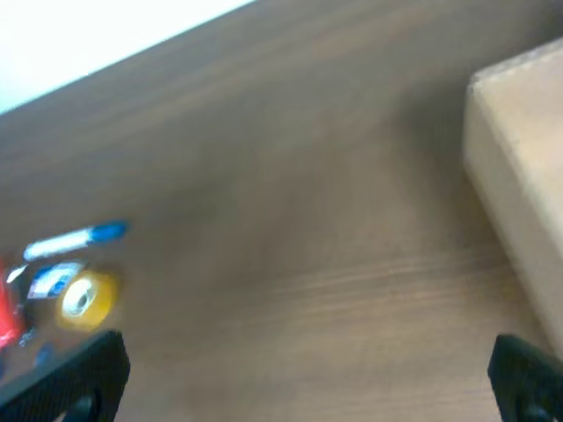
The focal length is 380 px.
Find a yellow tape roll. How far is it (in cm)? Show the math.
Pixel: (87, 298)
Edge pixels: (66, 327), (106, 274)
Span in pixels = sqrt((106 - 66)^2 + (327 - 274)^2) = 66 px
Actual span: about 7.0 cm
Distance = focal length * actual span / span in pixels = 380 * 7.0 / 66 = 40.3 cm
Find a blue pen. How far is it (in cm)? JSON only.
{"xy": [103, 233], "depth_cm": 41.9}
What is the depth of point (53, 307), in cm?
42.0
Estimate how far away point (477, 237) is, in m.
0.29
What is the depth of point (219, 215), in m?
0.39
